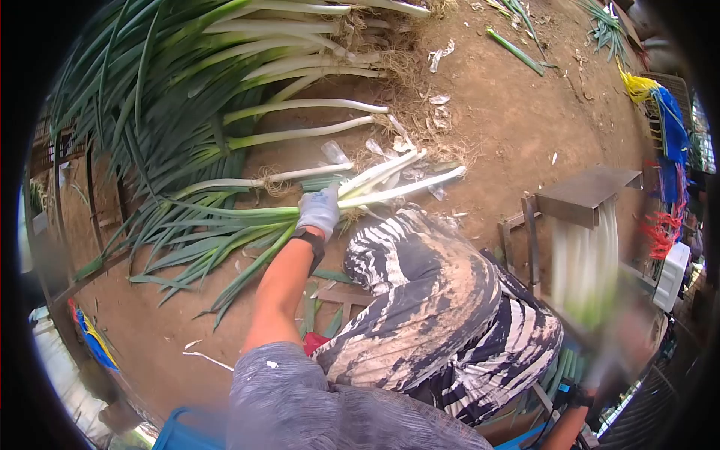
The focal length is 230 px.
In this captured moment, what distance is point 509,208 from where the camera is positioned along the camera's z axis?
0.585m

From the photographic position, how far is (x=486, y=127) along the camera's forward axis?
1.760ft

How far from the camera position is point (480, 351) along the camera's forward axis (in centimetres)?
29.2

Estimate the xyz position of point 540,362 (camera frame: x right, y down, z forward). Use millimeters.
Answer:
(230, 177, 212)

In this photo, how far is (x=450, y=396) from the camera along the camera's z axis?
0.283 meters

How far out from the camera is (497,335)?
28.7cm

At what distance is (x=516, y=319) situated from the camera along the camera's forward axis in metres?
0.281

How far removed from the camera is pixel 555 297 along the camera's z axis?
16.09 inches

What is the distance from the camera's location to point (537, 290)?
0.442m

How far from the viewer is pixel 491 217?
59.2 centimetres
